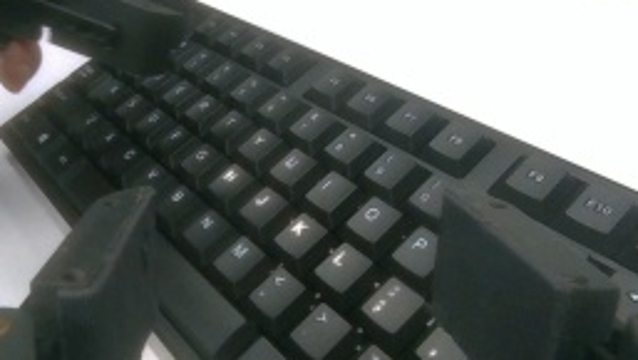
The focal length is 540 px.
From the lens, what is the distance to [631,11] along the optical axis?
250 mm

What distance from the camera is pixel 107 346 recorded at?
7.2cm

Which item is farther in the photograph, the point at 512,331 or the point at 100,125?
the point at 100,125

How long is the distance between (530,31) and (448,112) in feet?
0.27

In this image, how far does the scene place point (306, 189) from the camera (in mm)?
192

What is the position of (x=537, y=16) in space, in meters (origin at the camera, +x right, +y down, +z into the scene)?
(0.097, -0.074, 0.260)

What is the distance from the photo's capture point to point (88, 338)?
6.7cm

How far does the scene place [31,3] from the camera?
0.16 m

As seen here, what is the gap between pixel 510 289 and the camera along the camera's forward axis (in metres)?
0.08

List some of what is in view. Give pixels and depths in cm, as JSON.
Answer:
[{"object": "keyboard", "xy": [279, 177], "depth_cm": 19.3}]

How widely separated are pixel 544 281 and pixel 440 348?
7.9 cm

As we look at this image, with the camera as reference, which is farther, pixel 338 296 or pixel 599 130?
pixel 599 130

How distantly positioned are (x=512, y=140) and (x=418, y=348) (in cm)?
8.1

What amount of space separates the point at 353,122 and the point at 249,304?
0.269ft

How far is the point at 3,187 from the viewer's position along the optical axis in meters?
0.25

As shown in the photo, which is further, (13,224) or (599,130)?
(13,224)

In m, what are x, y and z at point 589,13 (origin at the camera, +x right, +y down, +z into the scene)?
(0.117, -0.073, 0.255)

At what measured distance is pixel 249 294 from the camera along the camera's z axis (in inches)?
6.69
